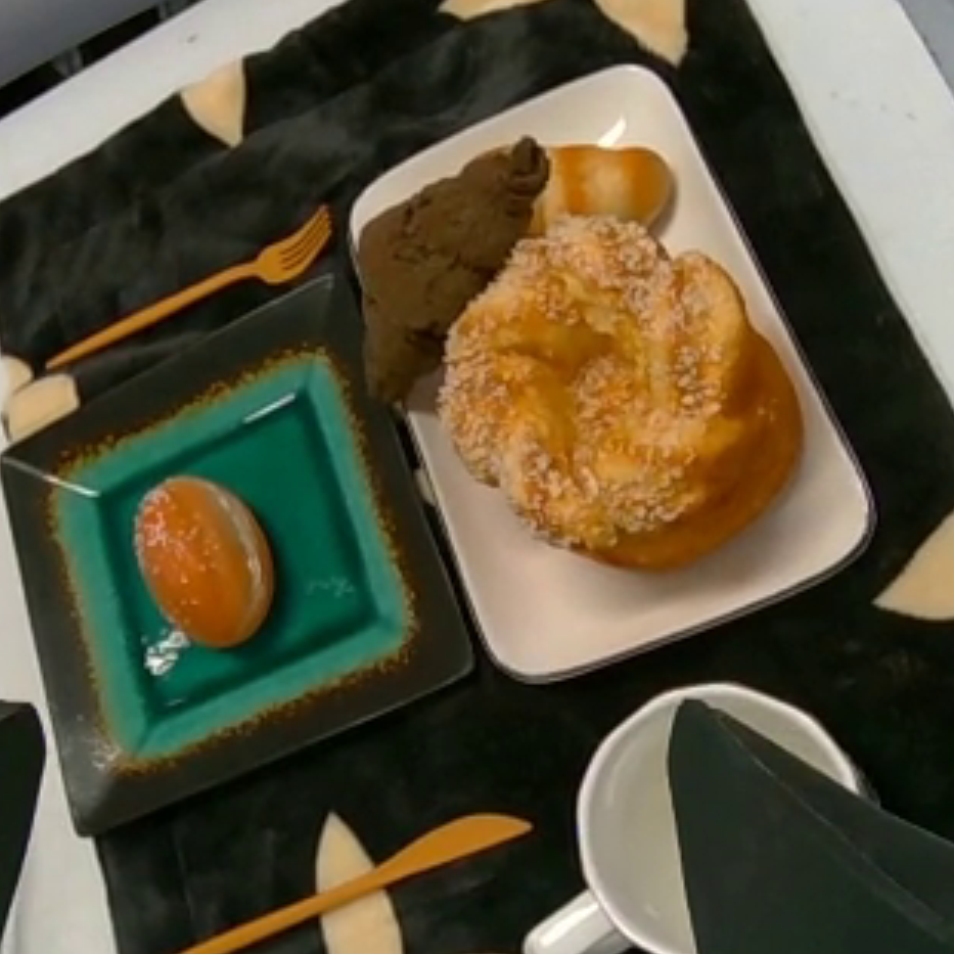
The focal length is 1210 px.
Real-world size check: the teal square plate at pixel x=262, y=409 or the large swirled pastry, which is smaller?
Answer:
The large swirled pastry
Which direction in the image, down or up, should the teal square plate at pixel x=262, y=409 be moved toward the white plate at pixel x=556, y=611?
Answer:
Down
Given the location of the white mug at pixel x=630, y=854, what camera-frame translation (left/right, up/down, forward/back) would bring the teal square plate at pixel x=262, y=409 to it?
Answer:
Right 0.137 m, down 0.169 m, back 0.202 m
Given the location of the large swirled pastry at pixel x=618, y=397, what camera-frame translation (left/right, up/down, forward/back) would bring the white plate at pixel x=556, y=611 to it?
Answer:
Right 0.015 m, up 0.078 m, back 0.054 m
